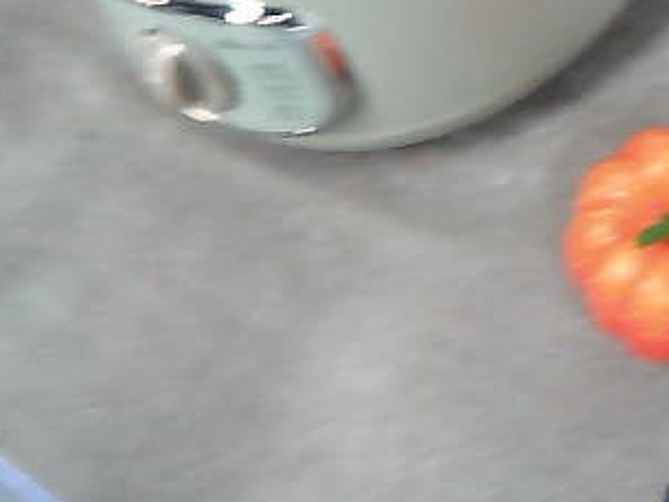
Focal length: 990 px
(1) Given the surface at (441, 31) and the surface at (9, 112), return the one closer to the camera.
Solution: the surface at (441, 31)
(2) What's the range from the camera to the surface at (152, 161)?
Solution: 0.485 m
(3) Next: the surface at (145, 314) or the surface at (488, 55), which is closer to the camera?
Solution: the surface at (488, 55)
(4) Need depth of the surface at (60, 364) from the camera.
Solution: 0.449 m
